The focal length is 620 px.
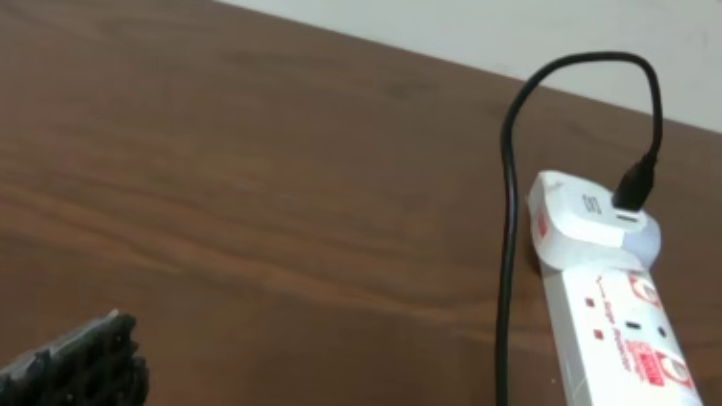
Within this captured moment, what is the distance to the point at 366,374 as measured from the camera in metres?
0.300

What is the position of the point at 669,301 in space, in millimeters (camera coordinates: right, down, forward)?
(196, 63, 380)

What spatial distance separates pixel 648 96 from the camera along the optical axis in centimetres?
60.4

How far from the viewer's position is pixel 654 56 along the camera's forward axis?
1.898 feet

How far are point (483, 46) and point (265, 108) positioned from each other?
24.5 centimetres

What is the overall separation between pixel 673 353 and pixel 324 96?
315 mm

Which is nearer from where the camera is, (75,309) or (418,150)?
(75,309)

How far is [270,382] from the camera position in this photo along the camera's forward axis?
0.289 m

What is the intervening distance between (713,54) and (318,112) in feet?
1.302

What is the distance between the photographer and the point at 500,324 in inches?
13.26

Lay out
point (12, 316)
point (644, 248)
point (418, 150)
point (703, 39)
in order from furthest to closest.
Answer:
point (703, 39), point (418, 150), point (644, 248), point (12, 316)

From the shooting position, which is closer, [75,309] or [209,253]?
[75,309]

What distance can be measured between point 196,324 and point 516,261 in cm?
19.1

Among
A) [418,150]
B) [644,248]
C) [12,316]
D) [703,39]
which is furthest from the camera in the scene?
[703,39]

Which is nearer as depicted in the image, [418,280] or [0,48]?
[418,280]

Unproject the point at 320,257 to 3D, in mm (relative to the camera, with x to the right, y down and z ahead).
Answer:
(-21, 30, 357)

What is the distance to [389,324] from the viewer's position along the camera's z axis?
0.326 m

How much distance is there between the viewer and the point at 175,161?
0.400 metres

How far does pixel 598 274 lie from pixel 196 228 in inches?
8.82

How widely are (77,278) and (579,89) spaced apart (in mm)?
488

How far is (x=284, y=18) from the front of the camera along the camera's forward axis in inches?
24.00

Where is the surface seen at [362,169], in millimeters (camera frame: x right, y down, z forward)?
(3, -24, 431)

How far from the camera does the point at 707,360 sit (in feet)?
1.134
